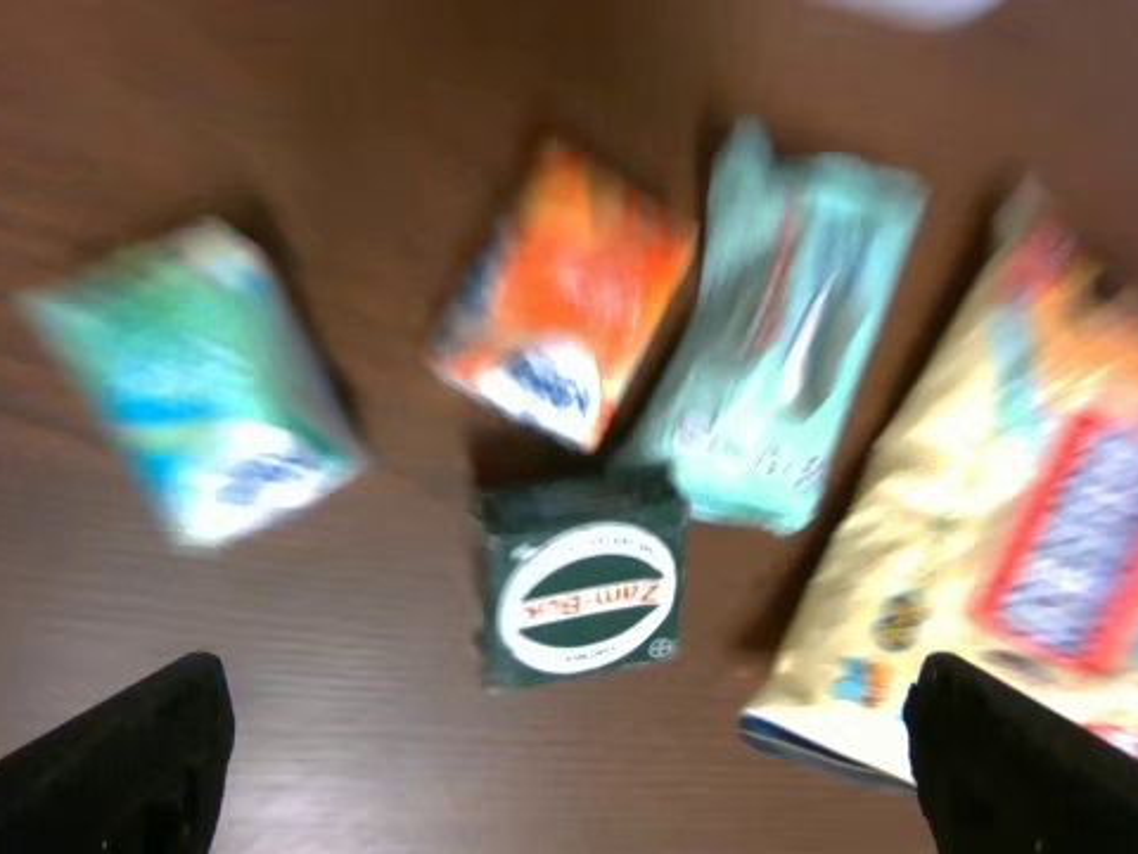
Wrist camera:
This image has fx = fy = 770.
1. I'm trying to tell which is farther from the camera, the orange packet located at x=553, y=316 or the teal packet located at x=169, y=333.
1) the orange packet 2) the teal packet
1
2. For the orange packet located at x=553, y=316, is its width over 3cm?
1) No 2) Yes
2
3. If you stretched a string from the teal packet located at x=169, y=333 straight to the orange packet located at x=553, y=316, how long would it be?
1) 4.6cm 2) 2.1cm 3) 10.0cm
3
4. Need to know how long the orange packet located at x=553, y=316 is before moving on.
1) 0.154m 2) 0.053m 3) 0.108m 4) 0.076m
4
